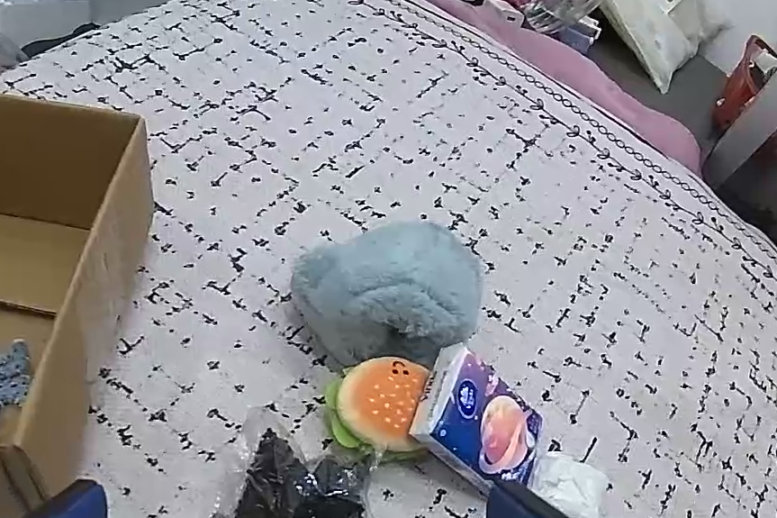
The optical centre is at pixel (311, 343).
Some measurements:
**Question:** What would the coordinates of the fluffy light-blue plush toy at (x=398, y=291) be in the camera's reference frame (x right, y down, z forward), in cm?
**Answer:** (4.7, -1.8, 31.8)

